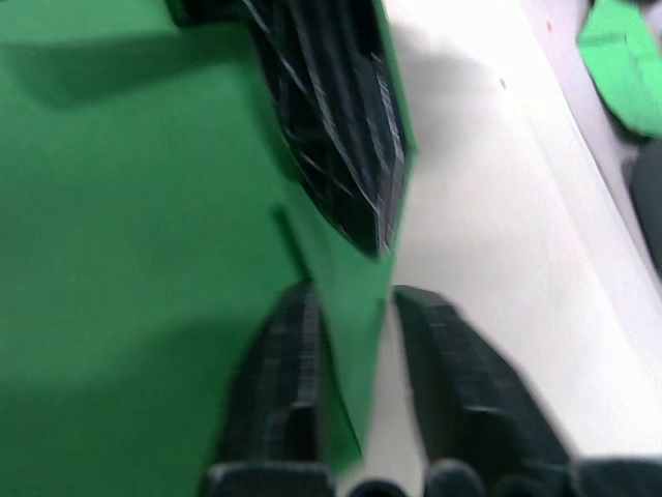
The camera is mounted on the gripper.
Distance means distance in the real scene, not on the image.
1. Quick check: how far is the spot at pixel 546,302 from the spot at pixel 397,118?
3.6 inches
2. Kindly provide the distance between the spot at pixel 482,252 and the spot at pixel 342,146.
2.8 inches
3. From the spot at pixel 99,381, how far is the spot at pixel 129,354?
0.3 inches
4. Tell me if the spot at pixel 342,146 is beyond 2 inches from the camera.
Yes
